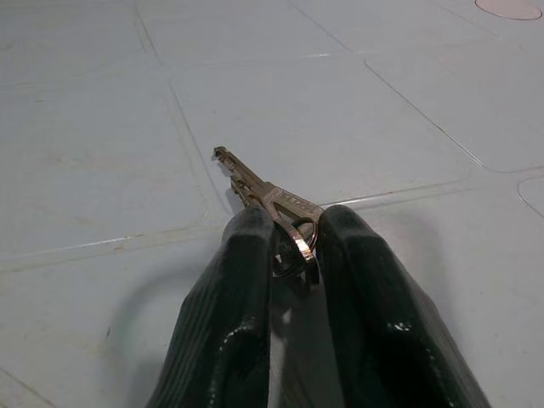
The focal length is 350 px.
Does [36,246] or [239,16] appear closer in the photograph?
[36,246]

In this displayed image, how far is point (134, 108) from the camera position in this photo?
0.563 feet

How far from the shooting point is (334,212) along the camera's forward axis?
10.3 centimetres

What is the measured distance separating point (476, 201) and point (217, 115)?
12.0cm

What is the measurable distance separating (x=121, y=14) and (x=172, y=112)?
0.436 ft

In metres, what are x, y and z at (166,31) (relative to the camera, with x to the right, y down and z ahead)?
(-0.070, -0.113, 0.231)

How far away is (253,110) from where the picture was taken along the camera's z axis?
0.570 ft

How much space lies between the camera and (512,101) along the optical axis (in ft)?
0.62

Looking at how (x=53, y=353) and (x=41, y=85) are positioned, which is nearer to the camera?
(x=53, y=353)

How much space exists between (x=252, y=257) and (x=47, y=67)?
0.632 ft

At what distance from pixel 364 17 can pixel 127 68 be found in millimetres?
175

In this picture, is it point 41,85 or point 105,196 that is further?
point 41,85

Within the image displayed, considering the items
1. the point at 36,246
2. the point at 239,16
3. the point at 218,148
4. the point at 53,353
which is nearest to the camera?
the point at 53,353

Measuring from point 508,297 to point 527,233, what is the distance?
0.105 ft

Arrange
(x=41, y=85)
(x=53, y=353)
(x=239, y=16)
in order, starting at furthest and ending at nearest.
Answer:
(x=239, y=16)
(x=41, y=85)
(x=53, y=353)

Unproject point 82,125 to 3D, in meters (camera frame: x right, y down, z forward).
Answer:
(-0.088, -0.035, 0.161)

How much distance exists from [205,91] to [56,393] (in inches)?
5.70

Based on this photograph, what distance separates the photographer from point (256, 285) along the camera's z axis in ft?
0.22

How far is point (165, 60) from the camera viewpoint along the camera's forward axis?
8.06 inches

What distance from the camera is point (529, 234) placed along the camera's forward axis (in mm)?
127

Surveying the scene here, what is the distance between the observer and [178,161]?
0.15 metres

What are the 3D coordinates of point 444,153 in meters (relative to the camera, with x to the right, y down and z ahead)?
(0.079, -0.021, 0.157)

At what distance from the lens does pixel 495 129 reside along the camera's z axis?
17.1 centimetres
